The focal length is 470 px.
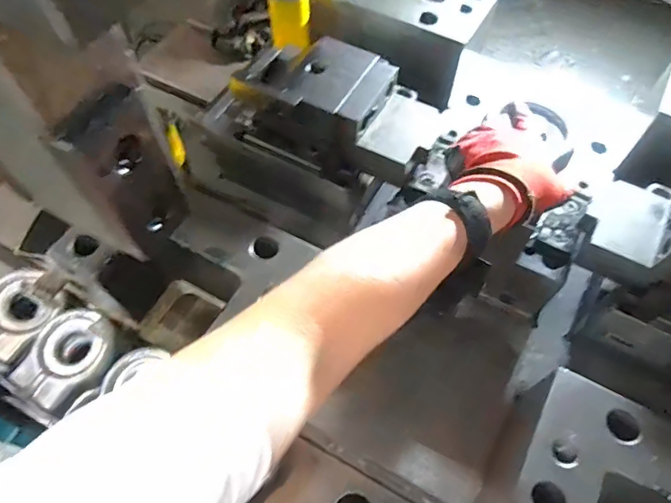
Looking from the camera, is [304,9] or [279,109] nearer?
[279,109]

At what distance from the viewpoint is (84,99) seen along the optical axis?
226mm

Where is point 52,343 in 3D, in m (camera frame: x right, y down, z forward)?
(-0.331, 0.109, 0.548)

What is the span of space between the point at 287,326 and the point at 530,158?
0.449 metres

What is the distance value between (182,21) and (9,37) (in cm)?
94.8

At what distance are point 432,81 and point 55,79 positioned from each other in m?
0.509

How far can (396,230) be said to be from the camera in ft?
1.037

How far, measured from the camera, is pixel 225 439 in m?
0.201

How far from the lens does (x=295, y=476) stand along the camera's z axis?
21.26 inches

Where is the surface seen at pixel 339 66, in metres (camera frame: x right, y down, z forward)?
(0.005, -0.194, 0.517)

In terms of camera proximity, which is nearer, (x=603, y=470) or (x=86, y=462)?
(x=86, y=462)

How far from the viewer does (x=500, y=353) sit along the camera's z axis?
482mm

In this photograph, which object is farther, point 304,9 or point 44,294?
point 304,9

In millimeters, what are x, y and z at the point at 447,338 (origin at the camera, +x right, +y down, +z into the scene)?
(122, 96, 507)

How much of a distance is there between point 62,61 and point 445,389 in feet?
1.447

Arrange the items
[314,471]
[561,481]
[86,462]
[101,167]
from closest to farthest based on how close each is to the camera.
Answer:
[86,462] < [101,167] < [561,481] < [314,471]

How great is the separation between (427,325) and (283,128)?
0.266 metres

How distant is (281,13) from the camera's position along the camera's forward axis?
0.637 metres

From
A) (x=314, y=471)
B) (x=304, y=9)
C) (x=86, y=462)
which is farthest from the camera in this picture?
(x=304, y=9)

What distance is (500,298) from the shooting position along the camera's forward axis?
0.489 metres

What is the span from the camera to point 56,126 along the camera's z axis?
219mm

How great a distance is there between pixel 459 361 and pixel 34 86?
0.437m

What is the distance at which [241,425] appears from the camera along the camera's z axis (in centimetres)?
20.7
